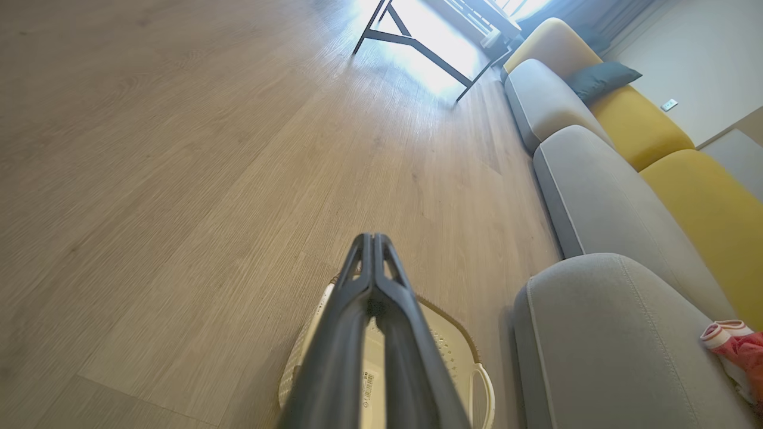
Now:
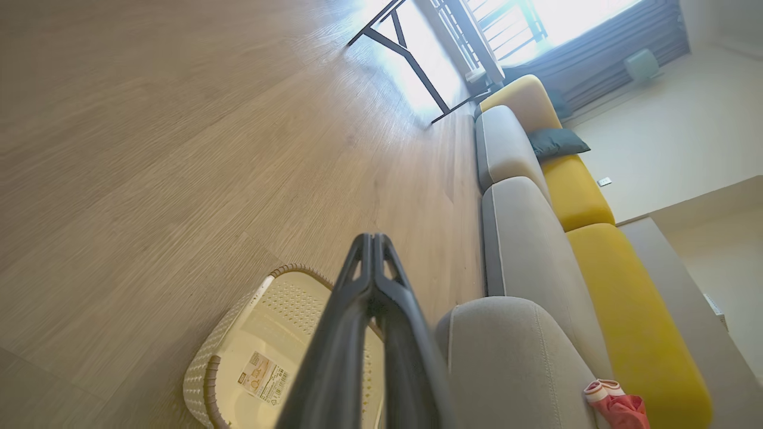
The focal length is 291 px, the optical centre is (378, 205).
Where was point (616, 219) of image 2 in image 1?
[695, 142]
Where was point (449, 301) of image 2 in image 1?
[523, 275]
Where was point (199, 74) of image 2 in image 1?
[228, 123]
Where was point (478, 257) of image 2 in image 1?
[545, 223]
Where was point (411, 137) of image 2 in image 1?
[438, 121]
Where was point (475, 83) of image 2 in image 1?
[493, 47]
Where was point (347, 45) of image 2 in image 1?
[353, 54]
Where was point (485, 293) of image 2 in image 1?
[561, 258]
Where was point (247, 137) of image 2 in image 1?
[283, 165]
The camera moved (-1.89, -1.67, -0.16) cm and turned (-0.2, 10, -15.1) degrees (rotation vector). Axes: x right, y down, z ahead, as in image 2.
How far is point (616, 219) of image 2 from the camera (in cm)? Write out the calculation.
In image 1: (695, 142)
Lens distortion: too large to triangulate
Estimated depth ~ 212.9 cm
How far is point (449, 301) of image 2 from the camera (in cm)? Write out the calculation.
In image 1: (523, 275)
Lens distortion: small
With the camera's turn undone = (523, 275) rotated by (0.2, -10, 15.1) degrees = (444, 296)
Disparity in x = 444 - 449 = -5 px, too small to triangulate
Estimated depth ~ 106.2 cm
